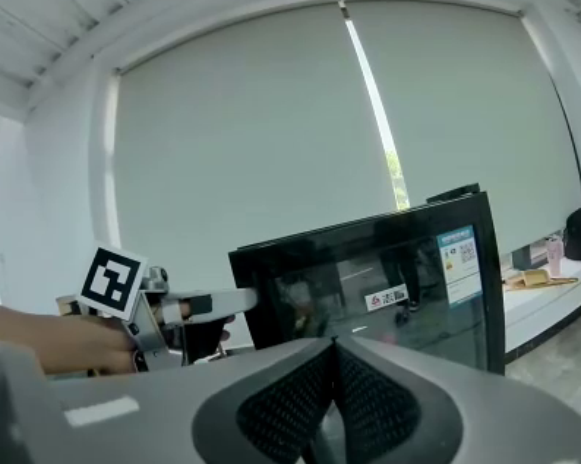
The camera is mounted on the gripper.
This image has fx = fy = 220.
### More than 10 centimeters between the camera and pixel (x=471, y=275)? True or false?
True

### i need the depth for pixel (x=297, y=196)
119.4 centimeters

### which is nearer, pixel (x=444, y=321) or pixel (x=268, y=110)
Pixel (x=444, y=321)

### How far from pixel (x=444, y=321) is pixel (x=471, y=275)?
7.9 centimeters

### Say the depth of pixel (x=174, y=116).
132.3 centimeters

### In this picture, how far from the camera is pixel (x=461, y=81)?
100.1 centimeters

